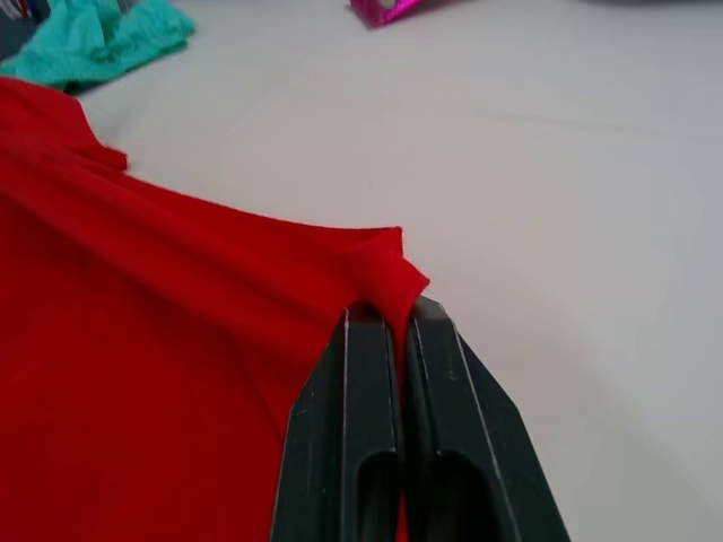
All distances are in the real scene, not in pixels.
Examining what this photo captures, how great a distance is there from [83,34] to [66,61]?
0.049 meters

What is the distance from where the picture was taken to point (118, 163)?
1.108 feet

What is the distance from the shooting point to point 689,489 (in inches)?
4.08

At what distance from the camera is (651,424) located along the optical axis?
116 millimetres

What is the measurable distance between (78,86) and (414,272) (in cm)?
63.6

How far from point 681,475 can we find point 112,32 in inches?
27.18

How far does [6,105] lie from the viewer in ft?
1.080

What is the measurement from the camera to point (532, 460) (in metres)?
0.058

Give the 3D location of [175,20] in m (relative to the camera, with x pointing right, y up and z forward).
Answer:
(-0.240, 0.317, 0.561)

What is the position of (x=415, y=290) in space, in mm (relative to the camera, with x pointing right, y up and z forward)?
(10, -4, 83)

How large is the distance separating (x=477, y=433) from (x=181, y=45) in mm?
687

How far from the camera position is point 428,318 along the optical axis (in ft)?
0.244

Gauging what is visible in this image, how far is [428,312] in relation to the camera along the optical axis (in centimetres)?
7.7

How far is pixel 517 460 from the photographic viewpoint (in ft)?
0.188

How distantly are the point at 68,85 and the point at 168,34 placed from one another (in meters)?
0.140

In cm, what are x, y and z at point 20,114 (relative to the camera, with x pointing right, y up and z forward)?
(-25.9, 11.6, 33.1)

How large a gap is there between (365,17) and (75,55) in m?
0.350

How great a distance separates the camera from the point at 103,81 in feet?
1.855
